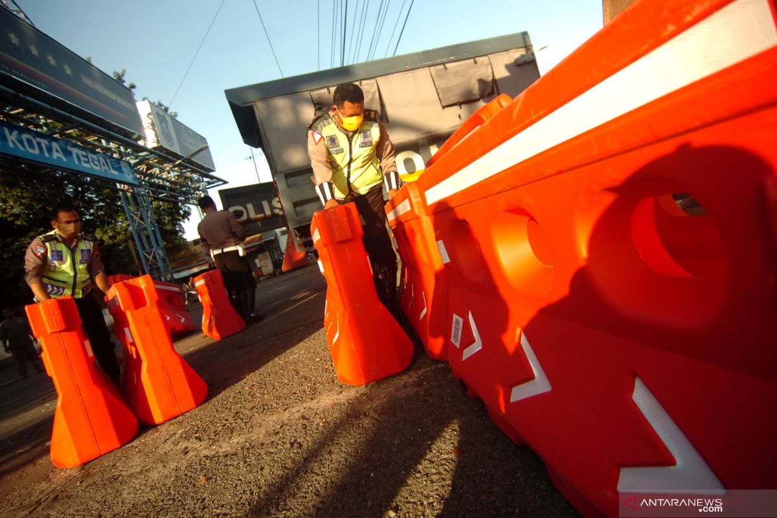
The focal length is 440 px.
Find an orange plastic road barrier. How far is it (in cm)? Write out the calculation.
Location: (356, 303)
Edge pixels: (329, 210), (376, 379)
Span in the image = √((376 - 329)² + (379 - 210)²) = 175 px
Physical span ≈ 94.7 cm
Depth = focal length · physical span / span in the image = 440 · 94.7 / 175 = 238.1 cm
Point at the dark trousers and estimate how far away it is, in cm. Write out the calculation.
Location: (377, 244)
Edge pixels: (370, 190), (390, 309)
Span in the image = √((390 - 370)² + (309 - 190)²) = 121 px
Physical span ≈ 88.1 cm
Depth = focal length · physical span / span in the image = 440 · 88.1 / 121 = 320.4 cm
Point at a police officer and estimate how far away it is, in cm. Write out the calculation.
Location: (357, 175)
Edge pixels: (335, 88), (393, 310)
Span in the image = √((393 - 335)² + (310 - 88)²) = 229 px
Physical span ≈ 157.8 cm
Depth = focal length · physical span / span in the image = 440 · 157.8 / 229 = 303.2 cm
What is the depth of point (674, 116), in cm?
98.1
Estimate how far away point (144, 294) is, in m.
2.614
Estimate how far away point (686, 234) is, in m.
1.708
